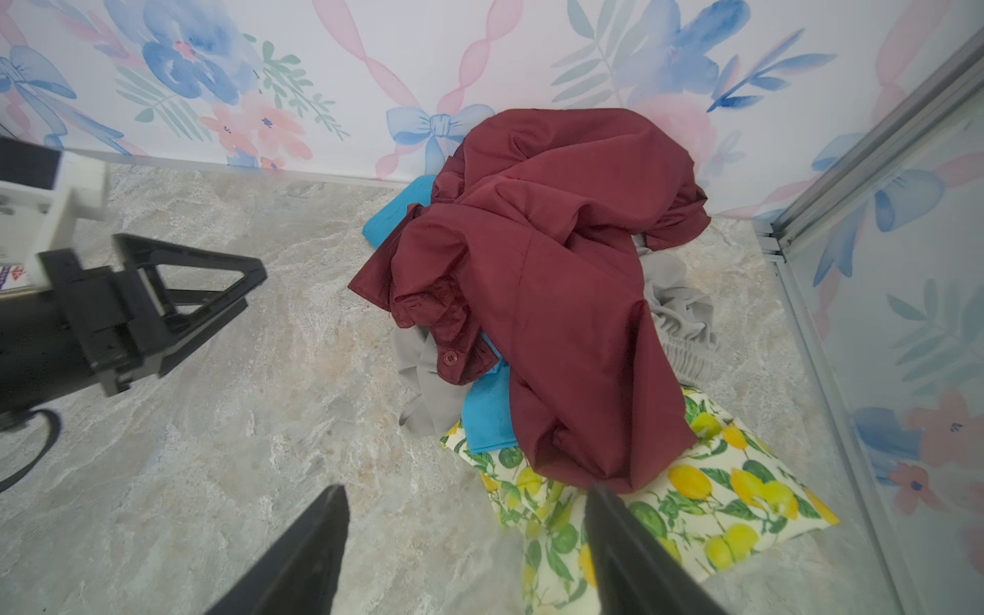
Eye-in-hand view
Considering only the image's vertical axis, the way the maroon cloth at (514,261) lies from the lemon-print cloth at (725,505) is up.
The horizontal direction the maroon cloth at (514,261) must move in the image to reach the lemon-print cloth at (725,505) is right.
